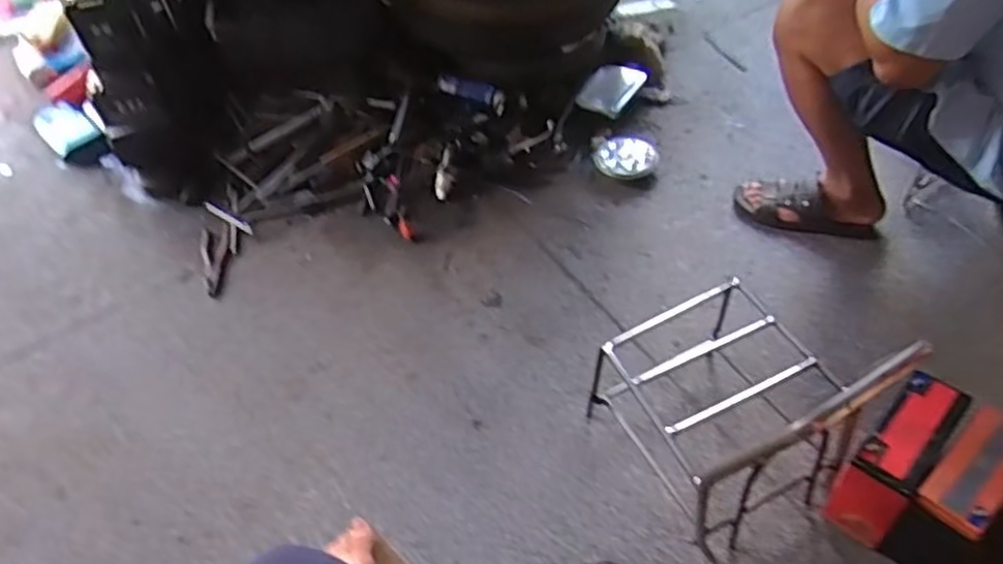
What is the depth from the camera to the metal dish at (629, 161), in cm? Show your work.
Edges: (591, 155), (659, 161)
True span across the line of sight ≈ 14.4 cm
Apparent span = √((659 − 591)² + (161 − 155)²) = 68 px
Focal length ≈ 710 px
Depth = focal length × true span ÷ apparent span = 710 × 14.4 ÷ 68 = 150.4 cm
